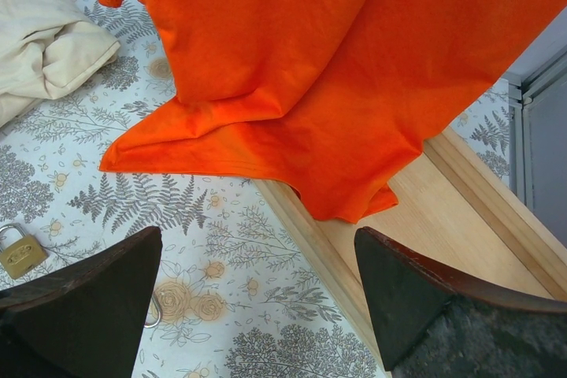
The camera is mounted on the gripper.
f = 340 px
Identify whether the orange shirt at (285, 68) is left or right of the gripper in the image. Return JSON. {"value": "right"}
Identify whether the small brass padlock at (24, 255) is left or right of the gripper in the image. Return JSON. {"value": "left"}
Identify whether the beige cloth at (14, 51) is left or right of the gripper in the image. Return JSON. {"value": "left"}
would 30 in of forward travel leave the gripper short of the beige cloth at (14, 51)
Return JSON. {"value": false}
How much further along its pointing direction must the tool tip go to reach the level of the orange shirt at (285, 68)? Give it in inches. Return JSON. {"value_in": 9.8}
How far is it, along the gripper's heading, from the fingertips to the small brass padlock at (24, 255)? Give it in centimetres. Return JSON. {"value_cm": 9.1}
